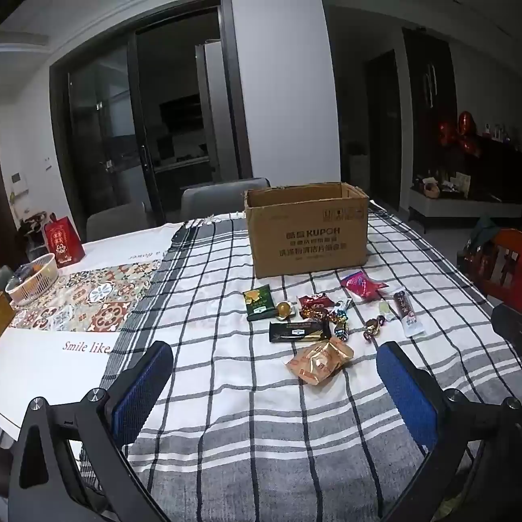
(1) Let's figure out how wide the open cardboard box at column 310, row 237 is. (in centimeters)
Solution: The open cardboard box at column 310, row 237: about 22.9 cm.
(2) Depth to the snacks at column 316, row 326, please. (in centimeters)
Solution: It's about 36.6 cm away.
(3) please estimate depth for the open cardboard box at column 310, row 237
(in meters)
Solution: It's 0.460 m away.
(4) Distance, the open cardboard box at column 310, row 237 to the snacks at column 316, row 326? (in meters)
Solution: Around 0.174 m.
